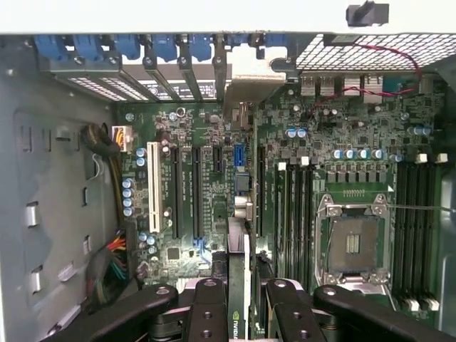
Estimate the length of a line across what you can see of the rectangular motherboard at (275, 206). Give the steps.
Actual span ≈ 31.5 cm
Edge pixels: (124, 210), (438, 202)
Apparent span = sqrt((438 - 124)^2 + (210 - 202)^2) = 314 px
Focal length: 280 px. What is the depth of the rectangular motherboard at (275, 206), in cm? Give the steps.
Distance = focal length * actual span / apparent span = 280 * 31.5 / 314 = 28.1 cm
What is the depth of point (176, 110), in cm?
27.2
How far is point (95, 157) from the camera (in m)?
0.23
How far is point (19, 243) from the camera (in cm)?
14.7
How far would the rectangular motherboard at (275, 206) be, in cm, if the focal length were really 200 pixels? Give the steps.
Distance = focal length * actual span / apparent span = 200 * 31.5 / 314 = 20.1 cm
